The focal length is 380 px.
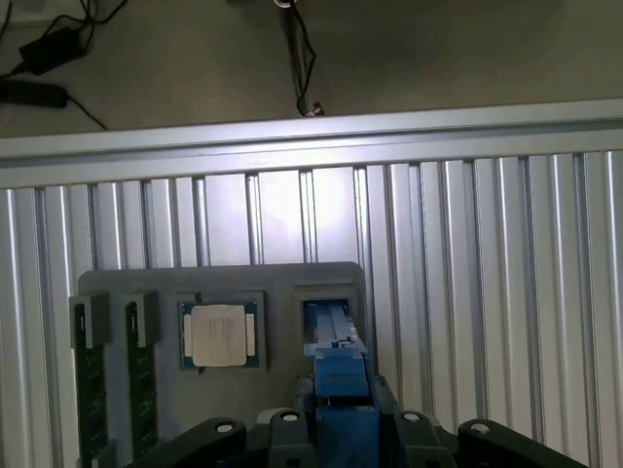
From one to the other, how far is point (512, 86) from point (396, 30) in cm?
37.0

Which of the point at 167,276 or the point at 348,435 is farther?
the point at 167,276

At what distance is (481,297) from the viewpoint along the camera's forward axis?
10.91 inches

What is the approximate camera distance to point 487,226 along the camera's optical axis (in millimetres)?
278

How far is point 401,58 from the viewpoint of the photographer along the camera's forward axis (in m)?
1.099

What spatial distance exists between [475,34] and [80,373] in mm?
1253

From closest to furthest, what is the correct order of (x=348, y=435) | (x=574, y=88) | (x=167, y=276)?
(x=348, y=435) → (x=167, y=276) → (x=574, y=88)

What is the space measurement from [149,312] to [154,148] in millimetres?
119

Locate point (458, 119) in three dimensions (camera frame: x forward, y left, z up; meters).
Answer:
(0.277, -0.108, 0.087)

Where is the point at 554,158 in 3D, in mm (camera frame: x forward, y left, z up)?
(278, -179, 59)

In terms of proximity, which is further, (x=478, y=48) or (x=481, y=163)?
(x=478, y=48)

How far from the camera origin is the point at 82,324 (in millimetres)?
247

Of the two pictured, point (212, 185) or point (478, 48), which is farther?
point (478, 48)

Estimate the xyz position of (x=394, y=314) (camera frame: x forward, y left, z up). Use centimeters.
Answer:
(27.9, -6.1, -5.5)

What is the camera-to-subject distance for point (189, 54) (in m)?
1.133

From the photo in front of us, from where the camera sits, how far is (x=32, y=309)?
11.16 inches

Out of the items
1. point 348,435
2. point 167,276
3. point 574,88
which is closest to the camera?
point 348,435

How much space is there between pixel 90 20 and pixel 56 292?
3.855 ft

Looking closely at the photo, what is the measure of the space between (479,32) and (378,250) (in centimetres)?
110.6

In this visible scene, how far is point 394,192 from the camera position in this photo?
280 mm

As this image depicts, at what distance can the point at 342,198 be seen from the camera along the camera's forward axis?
11.02 inches

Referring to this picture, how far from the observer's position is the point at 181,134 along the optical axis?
11.00 inches

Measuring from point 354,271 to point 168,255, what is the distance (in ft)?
0.447
